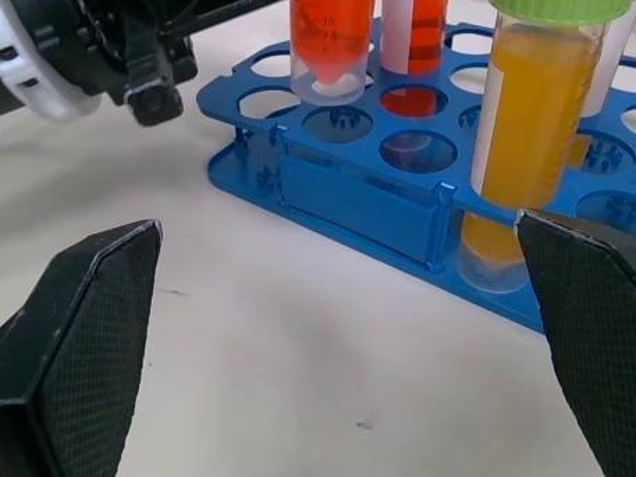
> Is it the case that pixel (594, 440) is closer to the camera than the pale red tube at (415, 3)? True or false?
True.
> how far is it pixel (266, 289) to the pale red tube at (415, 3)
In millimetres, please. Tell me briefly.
Around 134 mm, point to point.
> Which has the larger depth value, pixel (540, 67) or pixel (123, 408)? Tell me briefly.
Looks like pixel (540, 67).
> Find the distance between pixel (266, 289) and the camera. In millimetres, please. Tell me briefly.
Pixel (266, 289) sits about 213 mm away.
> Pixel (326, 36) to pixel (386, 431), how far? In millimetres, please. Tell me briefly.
I'd say 140 mm.
